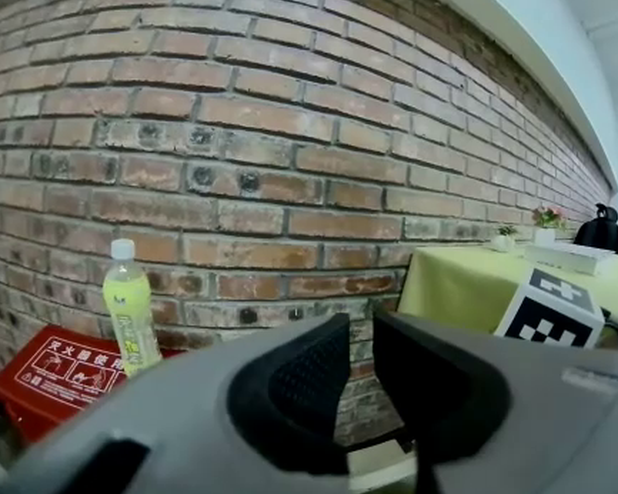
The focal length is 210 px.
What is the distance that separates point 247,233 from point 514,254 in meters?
0.58

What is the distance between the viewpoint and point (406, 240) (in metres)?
0.43

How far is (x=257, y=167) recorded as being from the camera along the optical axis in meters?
0.34

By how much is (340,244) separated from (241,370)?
0.35 metres

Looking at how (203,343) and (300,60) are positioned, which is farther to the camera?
(203,343)

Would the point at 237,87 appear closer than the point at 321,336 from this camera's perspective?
No

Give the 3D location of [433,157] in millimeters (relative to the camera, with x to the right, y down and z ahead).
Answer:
(277, -198, 404)

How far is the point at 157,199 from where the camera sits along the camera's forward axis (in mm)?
325

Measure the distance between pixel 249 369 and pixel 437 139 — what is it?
0.53m

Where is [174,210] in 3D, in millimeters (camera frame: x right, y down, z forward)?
(-222, -53, 335)

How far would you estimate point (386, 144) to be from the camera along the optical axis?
377 millimetres

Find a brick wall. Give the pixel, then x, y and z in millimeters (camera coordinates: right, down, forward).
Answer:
(250, 134), at (-103, -182, 330)

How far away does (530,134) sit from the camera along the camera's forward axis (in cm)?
46.6

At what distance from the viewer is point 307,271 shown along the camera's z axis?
406 mm

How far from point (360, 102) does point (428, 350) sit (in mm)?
428

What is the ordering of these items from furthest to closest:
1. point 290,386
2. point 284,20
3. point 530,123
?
point 530,123, point 284,20, point 290,386

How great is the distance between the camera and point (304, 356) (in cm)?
8.4

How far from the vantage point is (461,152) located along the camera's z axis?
1.368 ft
